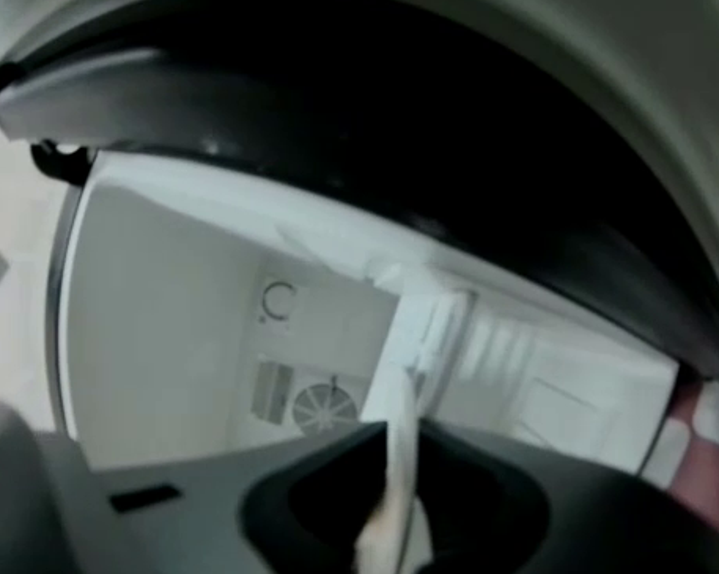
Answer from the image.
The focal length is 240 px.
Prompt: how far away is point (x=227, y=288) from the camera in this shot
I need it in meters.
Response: 0.233

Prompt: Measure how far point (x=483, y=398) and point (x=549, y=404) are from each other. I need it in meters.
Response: 0.093

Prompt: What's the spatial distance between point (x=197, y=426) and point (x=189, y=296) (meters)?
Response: 0.154

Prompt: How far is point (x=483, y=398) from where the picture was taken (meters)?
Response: 0.278

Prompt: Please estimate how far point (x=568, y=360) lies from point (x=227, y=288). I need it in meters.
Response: 0.376

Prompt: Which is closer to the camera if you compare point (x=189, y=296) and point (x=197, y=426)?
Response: point (x=189, y=296)

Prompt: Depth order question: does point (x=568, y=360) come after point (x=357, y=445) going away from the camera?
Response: Yes.

